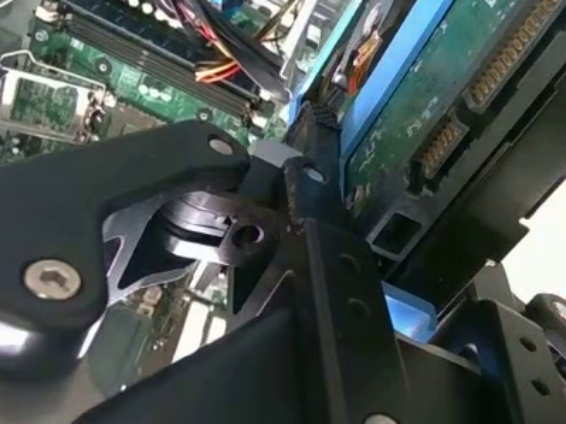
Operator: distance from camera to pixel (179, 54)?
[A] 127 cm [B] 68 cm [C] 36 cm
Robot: [C] 36 cm
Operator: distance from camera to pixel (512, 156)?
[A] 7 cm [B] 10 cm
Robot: [B] 10 cm
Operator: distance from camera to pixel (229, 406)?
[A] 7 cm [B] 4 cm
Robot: [A] 7 cm
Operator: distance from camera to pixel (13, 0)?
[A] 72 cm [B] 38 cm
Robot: [B] 38 cm
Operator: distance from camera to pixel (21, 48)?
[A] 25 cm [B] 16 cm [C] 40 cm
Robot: [C] 40 cm
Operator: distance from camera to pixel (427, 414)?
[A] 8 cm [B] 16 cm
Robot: [A] 8 cm
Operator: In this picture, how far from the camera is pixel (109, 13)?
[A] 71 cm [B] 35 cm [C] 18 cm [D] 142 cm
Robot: [B] 35 cm
